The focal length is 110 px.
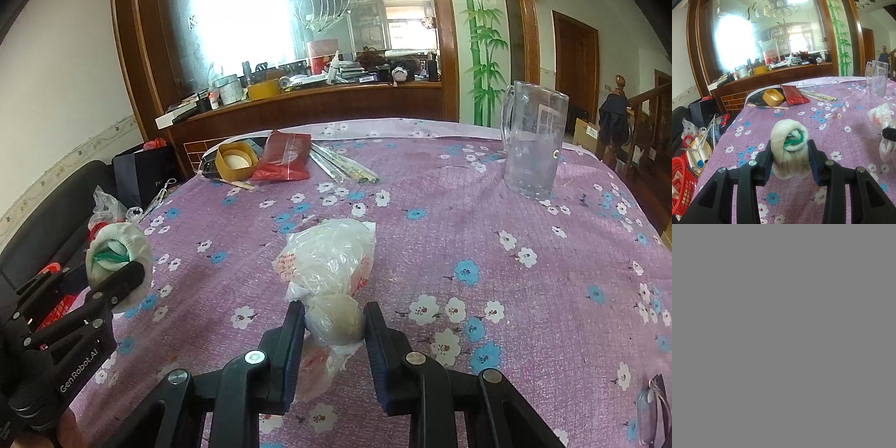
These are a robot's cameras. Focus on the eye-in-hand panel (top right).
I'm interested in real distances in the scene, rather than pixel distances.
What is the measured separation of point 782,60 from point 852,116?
73.0cm

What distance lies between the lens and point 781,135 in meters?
0.099

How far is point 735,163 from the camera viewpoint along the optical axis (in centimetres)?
20.0

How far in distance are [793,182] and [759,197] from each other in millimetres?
64

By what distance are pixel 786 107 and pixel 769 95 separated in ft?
0.267

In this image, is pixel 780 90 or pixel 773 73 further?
pixel 773 73

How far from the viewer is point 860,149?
0.530ft

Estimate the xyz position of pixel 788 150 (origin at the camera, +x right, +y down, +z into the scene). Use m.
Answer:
(0.004, 0.039, 0.101)

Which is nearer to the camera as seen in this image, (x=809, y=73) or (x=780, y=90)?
(x=780, y=90)

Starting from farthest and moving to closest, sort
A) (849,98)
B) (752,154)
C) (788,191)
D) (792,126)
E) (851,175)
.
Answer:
1. (849,98)
2. (752,154)
3. (788,191)
4. (792,126)
5. (851,175)

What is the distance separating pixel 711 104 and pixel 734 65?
474mm

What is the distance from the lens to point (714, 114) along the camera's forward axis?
0.990 metres

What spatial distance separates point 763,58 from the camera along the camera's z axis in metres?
0.838

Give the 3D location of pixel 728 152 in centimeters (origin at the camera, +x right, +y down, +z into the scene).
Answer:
(-14.2, 10.2, 23.0)

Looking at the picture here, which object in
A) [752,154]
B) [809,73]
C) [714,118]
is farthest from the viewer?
[714,118]

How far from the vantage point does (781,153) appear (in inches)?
3.72

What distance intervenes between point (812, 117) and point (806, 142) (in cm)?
18.8

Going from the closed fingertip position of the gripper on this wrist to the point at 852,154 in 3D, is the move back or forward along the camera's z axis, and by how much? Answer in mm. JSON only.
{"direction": "forward", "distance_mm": 30}

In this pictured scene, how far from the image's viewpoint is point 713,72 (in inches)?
37.26

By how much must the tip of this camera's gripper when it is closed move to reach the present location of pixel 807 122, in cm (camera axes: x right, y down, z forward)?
(5.4, -1.1, 14.9)

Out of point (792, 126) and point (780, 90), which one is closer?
point (792, 126)

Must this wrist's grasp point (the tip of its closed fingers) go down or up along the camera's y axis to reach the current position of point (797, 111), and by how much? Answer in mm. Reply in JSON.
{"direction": "up", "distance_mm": 40}

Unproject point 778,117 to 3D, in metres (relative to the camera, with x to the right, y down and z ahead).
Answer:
(-0.017, 0.016, 0.330)

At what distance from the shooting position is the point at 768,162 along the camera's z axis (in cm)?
8.2

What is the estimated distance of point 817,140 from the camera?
0.703 ft

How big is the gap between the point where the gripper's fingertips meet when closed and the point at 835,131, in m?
0.145

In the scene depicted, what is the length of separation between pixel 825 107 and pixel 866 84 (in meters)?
0.323
